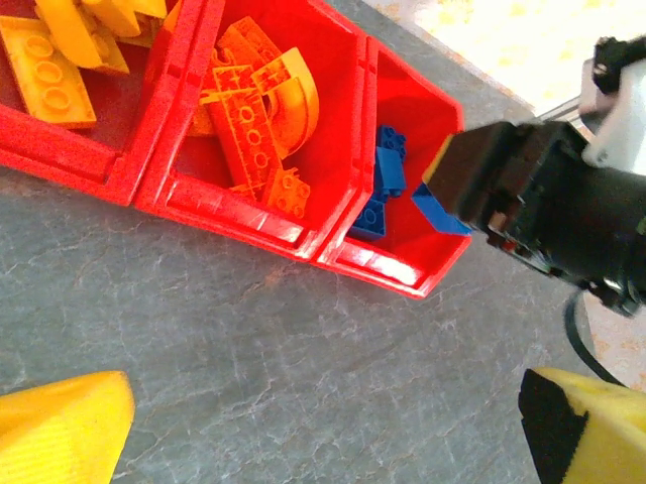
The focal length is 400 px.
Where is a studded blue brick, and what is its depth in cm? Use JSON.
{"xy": [389, 170], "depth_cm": 35.5}
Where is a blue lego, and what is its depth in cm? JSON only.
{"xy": [420, 196], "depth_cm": 27.6}
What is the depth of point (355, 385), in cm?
31.5
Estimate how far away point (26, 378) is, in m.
0.196
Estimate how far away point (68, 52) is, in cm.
22.0
